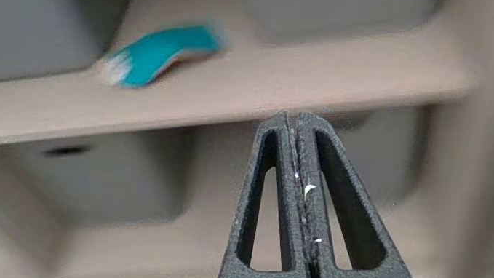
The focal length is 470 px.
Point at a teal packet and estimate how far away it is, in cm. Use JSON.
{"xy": [162, 52], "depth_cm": 62.5}
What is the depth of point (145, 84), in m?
0.620
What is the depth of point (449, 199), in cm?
65.6
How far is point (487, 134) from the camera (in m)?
0.493
